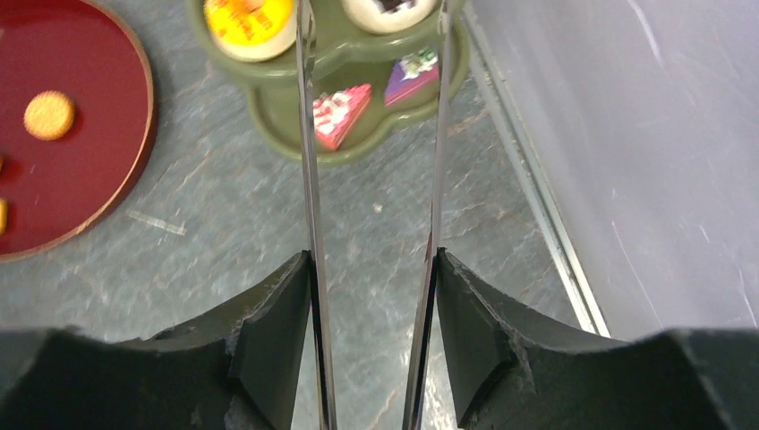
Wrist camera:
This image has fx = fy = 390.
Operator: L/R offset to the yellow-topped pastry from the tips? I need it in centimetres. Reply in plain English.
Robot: About 8.6 cm to the left.
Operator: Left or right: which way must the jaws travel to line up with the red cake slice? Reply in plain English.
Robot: The answer is left.
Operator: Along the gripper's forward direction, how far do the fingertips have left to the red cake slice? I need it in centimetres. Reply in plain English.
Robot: Estimated 23.5 cm.
